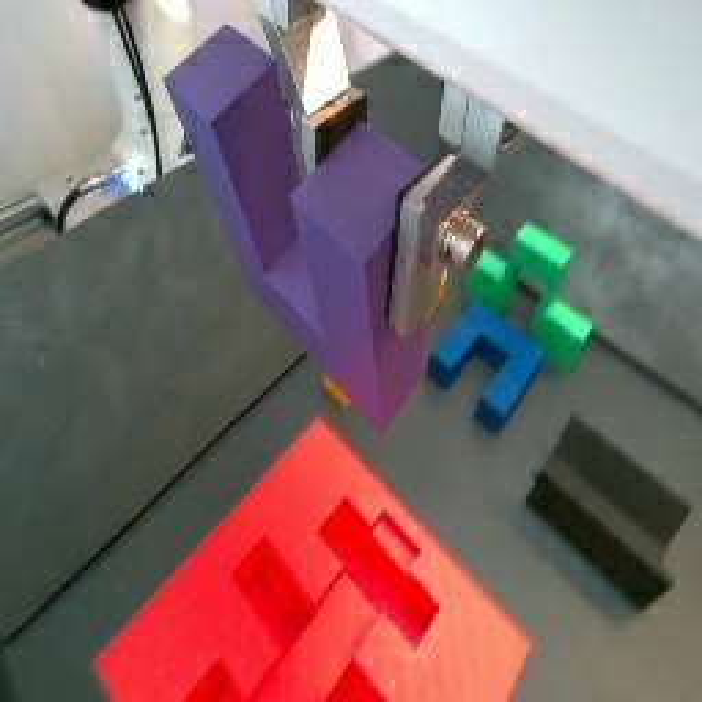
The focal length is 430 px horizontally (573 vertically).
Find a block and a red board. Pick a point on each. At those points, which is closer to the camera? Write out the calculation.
Block: at (626, 497), depth ≈ 42.9 cm
Red board: at (319, 585), depth ≈ 34.1 cm
Comparison: 34.1 < 42.9
Closer: red board
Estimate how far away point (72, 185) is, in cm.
65.4
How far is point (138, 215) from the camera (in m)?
0.418
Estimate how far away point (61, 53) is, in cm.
61.3
